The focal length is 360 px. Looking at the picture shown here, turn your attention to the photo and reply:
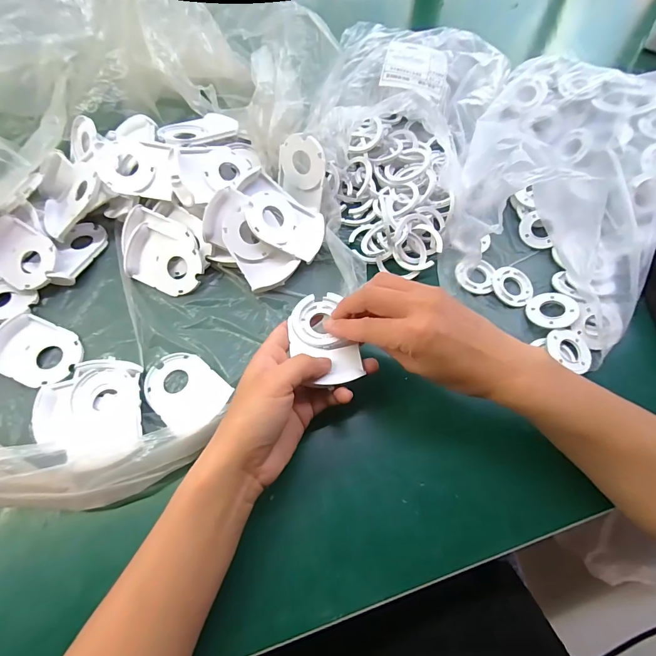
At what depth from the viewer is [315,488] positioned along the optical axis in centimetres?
29.2

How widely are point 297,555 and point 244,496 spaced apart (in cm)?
7.4

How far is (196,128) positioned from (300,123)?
11.7cm

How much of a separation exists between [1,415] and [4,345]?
2.59 inches

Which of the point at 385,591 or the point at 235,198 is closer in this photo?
the point at 385,591

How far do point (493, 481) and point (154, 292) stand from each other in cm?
37.1

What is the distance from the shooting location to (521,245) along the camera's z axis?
16.06 inches

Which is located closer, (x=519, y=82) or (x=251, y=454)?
(x=251, y=454)

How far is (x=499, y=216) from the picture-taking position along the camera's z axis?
1.178 ft

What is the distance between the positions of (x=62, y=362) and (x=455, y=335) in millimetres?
347

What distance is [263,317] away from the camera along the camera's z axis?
1.189ft

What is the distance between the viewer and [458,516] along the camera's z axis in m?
0.287

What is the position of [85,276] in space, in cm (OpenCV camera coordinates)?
(-25.6, -5.5, 38.5)

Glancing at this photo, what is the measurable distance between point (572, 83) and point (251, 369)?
0.509 m

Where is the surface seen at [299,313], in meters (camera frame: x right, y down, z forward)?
(-0.024, -0.012, 0.310)

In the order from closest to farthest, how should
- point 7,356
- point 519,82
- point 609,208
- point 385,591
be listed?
point 385,591
point 7,356
point 609,208
point 519,82

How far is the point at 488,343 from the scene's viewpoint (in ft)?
0.837

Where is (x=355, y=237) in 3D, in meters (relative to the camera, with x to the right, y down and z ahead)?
(0.031, -0.101, 0.407)

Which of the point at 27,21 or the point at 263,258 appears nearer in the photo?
the point at 263,258

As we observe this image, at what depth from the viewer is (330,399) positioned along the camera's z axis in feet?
0.950

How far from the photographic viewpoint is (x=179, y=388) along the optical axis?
0.329 meters

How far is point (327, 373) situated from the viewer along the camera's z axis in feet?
0.918

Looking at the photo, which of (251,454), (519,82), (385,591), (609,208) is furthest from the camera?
(519,82)
